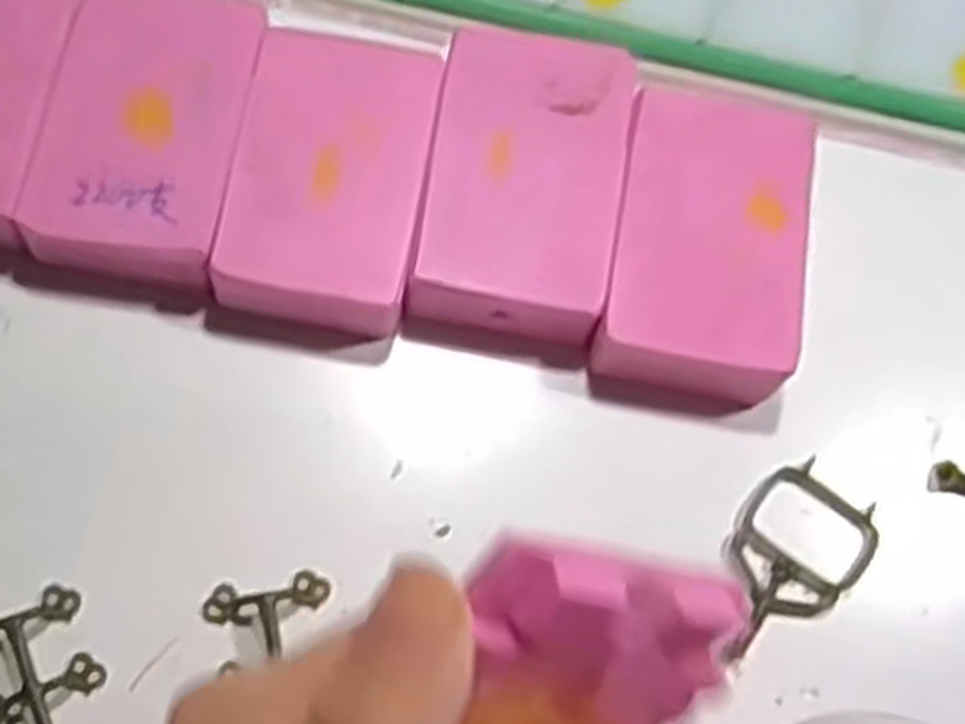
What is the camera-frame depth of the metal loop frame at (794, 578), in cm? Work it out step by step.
Edge pixels: (812, 457), (736, 658)
Actual span parallel to the image plane ≈ 4.8 cm
Span in pixels = sqrt((812 - 736)^2 + (658 - 457)^2) = 215 px
Focal length ≈ 1150 px
Distance from the camera = focal length * actual span / span in pixels = 1150 * 4.8 / 215 = 25.7 cm
